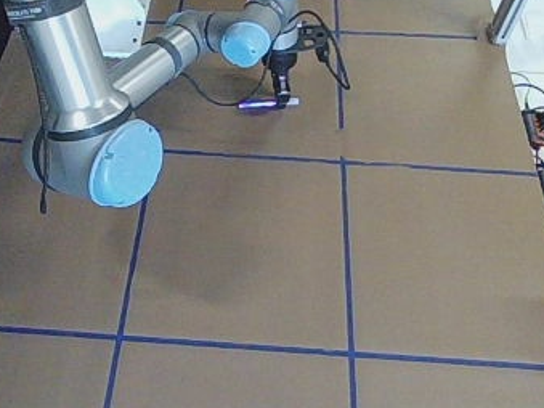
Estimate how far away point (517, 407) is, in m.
0.959
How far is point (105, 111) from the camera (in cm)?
73.5
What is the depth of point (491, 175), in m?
1.219
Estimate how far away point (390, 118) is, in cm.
130.7
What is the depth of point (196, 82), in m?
1.355
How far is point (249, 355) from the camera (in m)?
1.005
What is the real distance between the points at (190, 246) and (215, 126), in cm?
30.1
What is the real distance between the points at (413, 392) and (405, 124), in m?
0.576
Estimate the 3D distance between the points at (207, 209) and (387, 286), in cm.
36.8
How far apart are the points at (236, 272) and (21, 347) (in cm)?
39.4
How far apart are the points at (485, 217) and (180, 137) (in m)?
0.638
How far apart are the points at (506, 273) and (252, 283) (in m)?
0.467
